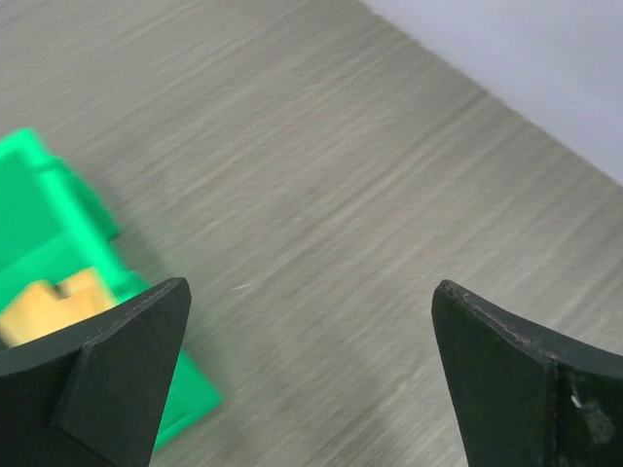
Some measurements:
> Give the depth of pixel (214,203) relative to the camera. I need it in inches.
11.7 in
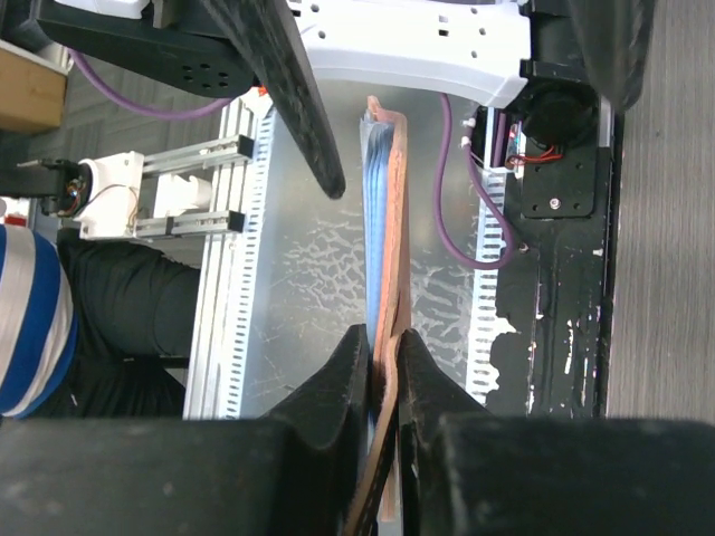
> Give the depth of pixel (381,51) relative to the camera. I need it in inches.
13.4 in
